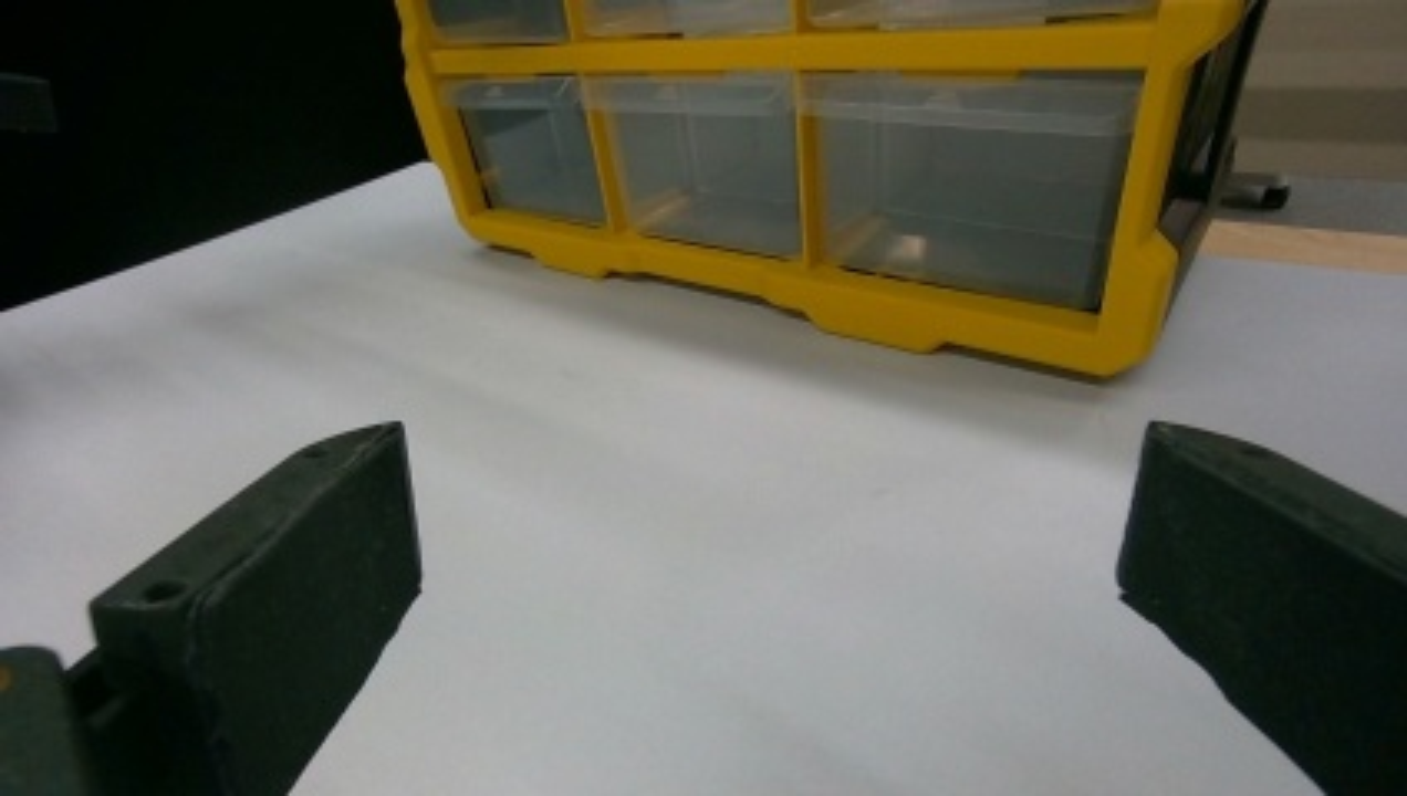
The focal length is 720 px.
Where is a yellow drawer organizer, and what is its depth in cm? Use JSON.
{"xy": [940, 184], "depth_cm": 27.1}
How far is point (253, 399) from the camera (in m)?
0.346
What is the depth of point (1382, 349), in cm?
25.7
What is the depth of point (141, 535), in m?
0.265
